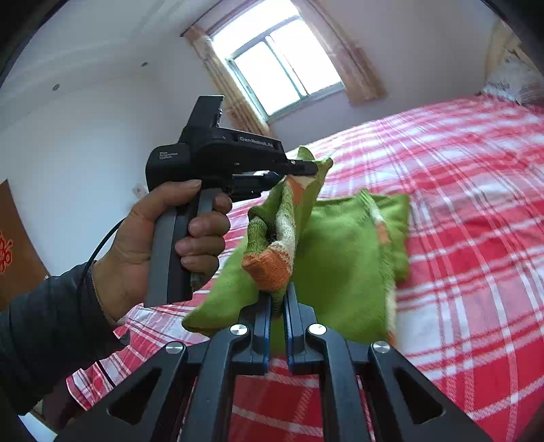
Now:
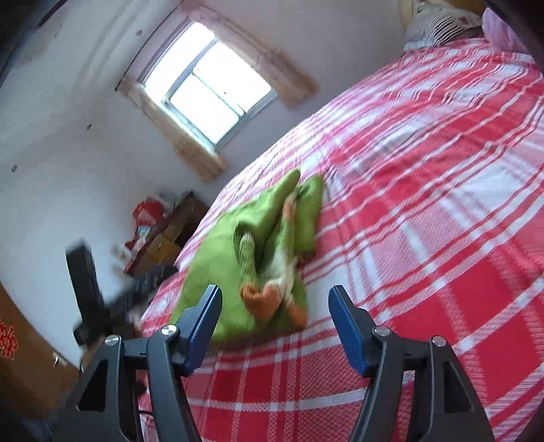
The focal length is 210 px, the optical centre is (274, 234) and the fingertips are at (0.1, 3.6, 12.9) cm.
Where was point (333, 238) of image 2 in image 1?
[423, 271]
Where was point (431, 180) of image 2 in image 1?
[517, 251]
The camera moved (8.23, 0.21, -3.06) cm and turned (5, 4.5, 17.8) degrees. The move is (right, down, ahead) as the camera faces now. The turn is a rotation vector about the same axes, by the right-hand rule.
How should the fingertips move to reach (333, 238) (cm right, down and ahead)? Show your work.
Same point in image 1: (423, 271)
Lens distortion: too large to triangulate
Estimated depth ≈ 20.2 cm
Right of the camera ≈ 5.9 cm
Down from the camera ≈ 0.5 cm
Offset = (right, down, depth) - fingertips = (5.9, 0.5, 20.2) - (0.1, 3.6, 12.9) = (5.8, -3.1, 7.3) cm
Between the fingers? no
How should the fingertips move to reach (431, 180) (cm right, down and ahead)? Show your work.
Same point in image 1: (517, 251)
Lens distortion: too large to triangulate
Estimated depth ≈ 14.1 cm
Right of the camera ≈ 13.9 cm
Down from the camera ≈ -4.8 cm
Offset = (right, down, depth) - fingertips = (13.9, -4.8, 14.1) - (0.1, 3.6, 12.9) = (13.8, -8.4, 1.2) cm
Between the fingers? no
